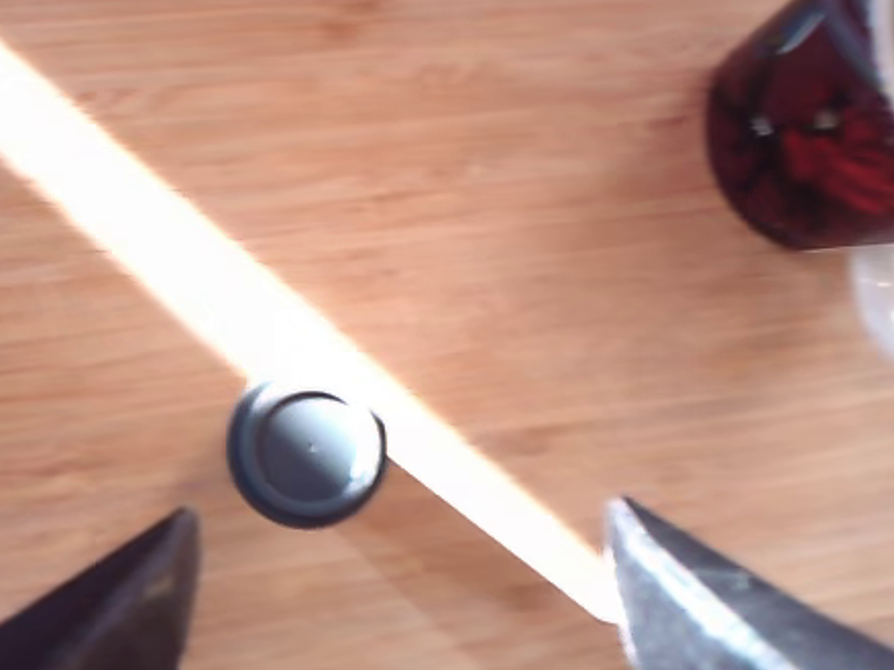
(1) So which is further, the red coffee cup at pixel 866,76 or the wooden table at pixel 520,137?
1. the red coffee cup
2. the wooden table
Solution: 2
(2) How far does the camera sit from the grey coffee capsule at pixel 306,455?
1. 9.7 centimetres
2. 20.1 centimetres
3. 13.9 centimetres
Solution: 2
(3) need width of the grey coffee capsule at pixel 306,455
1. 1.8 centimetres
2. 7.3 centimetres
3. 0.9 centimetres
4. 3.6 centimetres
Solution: 4
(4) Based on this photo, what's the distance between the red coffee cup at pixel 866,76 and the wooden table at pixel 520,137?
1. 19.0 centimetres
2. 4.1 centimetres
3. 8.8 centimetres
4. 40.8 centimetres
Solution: 3
